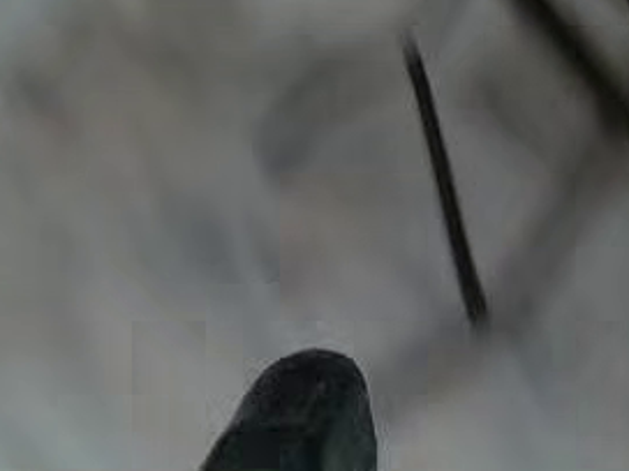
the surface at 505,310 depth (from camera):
37 inches.
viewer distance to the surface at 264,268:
42 inches.
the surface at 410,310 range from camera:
38 inches.
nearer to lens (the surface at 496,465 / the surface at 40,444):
The surface at 496,465.
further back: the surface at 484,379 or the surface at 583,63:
The surface at 484,379.
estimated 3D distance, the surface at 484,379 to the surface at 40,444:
18 inches.
